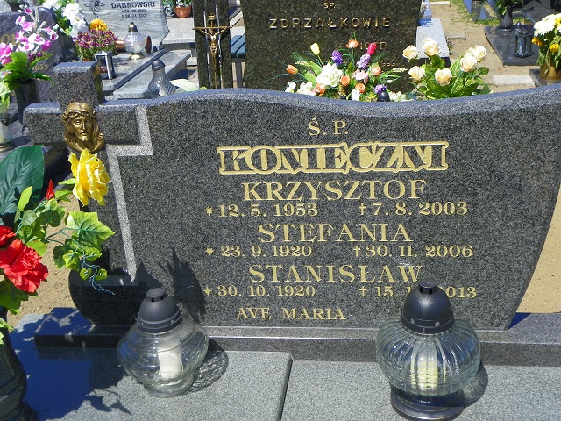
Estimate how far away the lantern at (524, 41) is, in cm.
535.0
